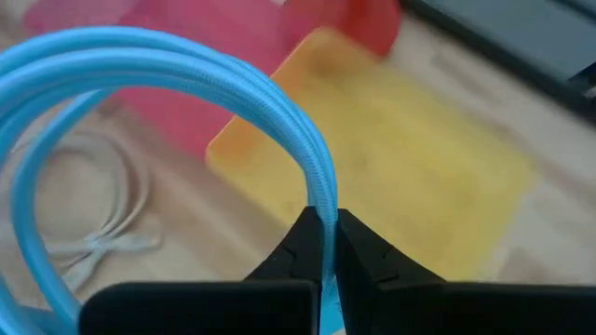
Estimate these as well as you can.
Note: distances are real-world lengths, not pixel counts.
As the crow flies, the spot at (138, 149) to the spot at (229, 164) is 116 mm.
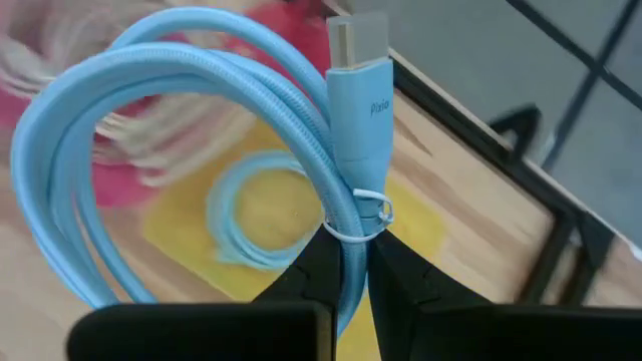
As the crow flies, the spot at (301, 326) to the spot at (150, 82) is 90 mm.
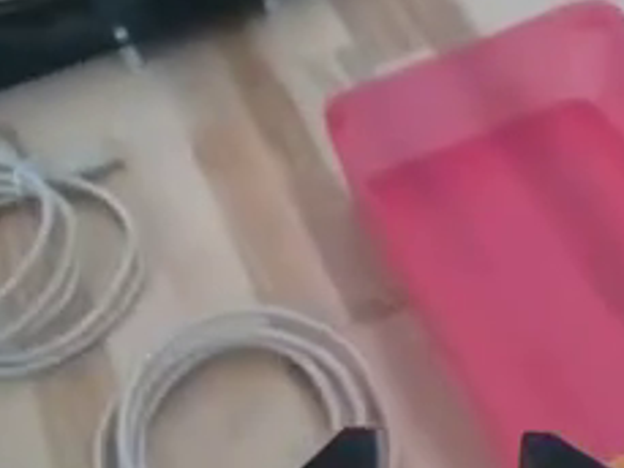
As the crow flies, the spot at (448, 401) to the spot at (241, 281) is 143 mm.
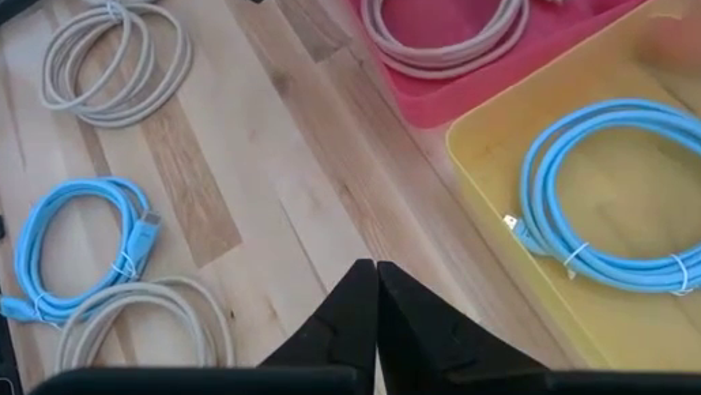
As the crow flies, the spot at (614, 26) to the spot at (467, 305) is 210 mm.
